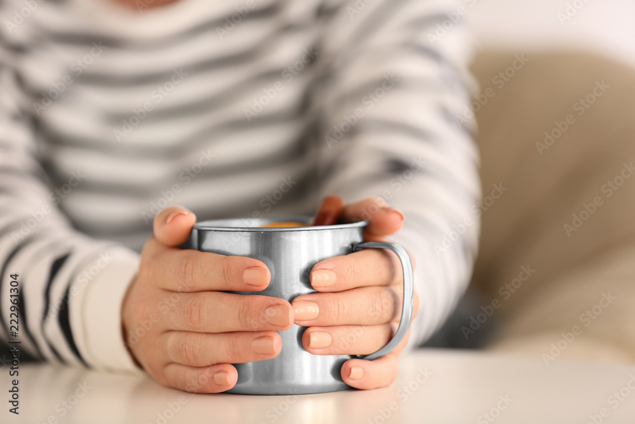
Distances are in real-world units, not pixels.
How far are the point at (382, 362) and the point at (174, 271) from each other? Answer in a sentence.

I'd say 0.117 m.

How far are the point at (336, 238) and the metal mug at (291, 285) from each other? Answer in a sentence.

I'd say 0.034 m.

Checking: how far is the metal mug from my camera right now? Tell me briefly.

Estimated at 0.404 m.

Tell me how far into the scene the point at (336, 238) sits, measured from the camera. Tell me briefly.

Close to 0.416 m.

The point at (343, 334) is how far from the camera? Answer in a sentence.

The camera is 0.416 m from the point at (343, 334).

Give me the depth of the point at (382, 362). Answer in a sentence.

That's 0.433 m.

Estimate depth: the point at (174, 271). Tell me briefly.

Approximately 0.425 m.

